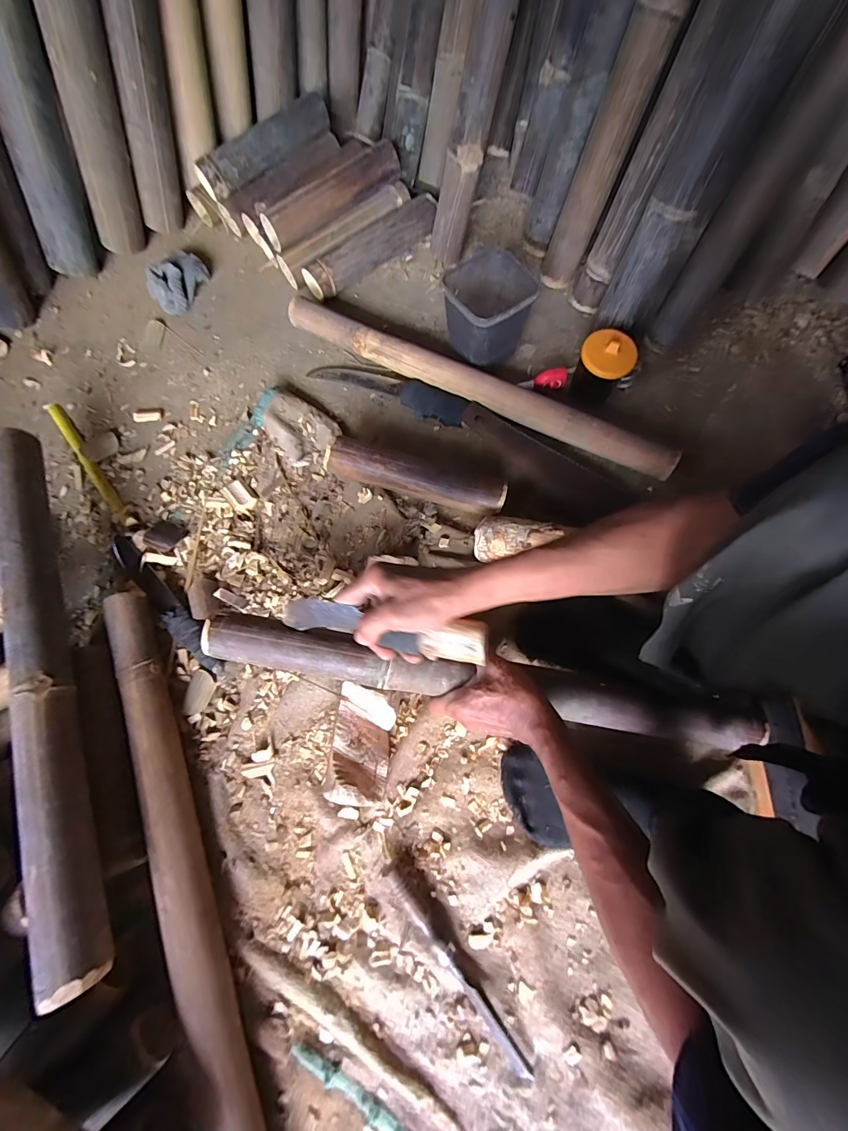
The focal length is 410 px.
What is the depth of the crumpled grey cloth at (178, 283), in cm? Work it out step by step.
Endpoints: (180, 250), (180, 316)
True span ≈ 12.0 cm
Span in pixels = 316 − 250 = 66 px
Depth = focal length × true span ÷ span in pixels = 410 × 12.0 ÷ 66 = 74.5 cm
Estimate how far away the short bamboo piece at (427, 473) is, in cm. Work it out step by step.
Endpoints: (328, 453), (506, 497)
True span ≈ 27.3 cm
Span in pixels = √((506 − 328)² + (497 − 453)²) = 183 px
Depth = focal length × true span ÷ span in pixels = 410 × 27.3 ÷ 183 = 61.2 cm
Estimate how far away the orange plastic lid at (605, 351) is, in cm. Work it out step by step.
Endpoints: (580, 355), (638, 355)
True span ≈ 8.6 cm
Span in pixels = 638 − 580 = 58 px
Depth = focal length × true span ÷ span in pixels = 410 × 8.6 ÷ 58 = 60.8 cm
